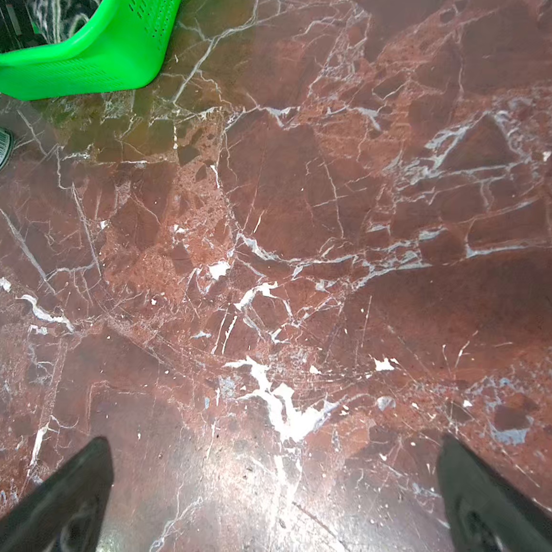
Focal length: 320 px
How far is the green basket at <111, 57> from me, looking through this camera, in millimetres?
345

how much sideways and how much vertical for the gripper to target the green basket at <111, 57>
(in millimetres) Count left and up as positive.
[175, 121]

